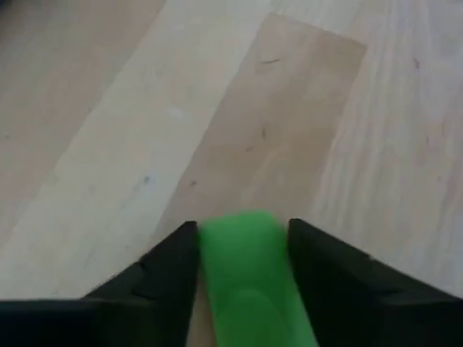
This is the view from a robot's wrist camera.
Q: How far is the green blade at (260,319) from me, looking through this camera?
A: 8.9 centimetres
Q: How far across, left or right, is the green blade from the jaws?
A: 0.4 centimetres to the right
Q: you need to point at the green blade - up or down in your camera picture?
A: down
